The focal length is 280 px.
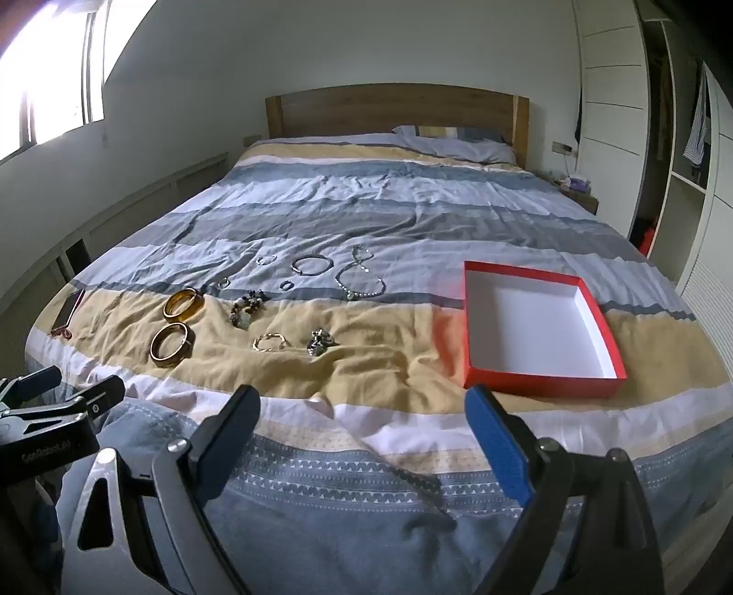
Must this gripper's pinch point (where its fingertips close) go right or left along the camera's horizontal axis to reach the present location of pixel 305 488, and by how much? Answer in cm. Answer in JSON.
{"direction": "left", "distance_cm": 4.3}

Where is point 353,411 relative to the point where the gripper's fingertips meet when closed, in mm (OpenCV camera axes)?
(-9, 59, 120)

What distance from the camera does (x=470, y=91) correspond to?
4.395 feet

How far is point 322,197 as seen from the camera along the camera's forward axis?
2.545 feet

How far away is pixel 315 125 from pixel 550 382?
2.025 meters

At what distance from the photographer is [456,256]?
1.565ft

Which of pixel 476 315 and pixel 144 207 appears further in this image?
pixel 144 207

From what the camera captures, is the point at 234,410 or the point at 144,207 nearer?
the point at 234,410

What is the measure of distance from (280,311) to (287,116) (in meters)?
1.910

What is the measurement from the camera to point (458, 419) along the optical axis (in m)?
0.234

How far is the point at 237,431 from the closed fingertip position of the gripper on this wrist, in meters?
0.063

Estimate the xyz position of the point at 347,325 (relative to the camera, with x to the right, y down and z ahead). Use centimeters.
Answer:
(-1.8, 2.1, 33.8)

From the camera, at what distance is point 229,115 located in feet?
5.409

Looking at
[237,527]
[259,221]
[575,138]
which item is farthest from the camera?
[575,138]

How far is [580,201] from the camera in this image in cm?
134.2

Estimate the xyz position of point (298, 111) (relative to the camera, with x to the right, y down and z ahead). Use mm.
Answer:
(-447, -1388, 1598)

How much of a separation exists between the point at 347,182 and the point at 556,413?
93.0 cm

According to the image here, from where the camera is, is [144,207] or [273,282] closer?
[273,282]

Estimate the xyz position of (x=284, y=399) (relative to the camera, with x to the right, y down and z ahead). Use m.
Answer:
(-0.072, 0.084, 0.244)

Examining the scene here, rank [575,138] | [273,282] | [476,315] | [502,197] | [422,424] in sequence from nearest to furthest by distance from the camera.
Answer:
[422,424] → [476,315] → [273,282] → [502,197] → [575,138]

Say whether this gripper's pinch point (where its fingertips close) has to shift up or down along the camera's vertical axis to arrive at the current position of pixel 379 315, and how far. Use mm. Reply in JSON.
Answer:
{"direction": "up", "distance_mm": 28}

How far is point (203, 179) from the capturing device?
1696 millimetres

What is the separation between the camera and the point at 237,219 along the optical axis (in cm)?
68.4

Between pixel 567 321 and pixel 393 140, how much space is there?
1.473 metres

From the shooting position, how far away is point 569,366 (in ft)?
0.892

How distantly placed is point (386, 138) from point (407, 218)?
111.8 cm

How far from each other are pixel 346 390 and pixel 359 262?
0.841 ft
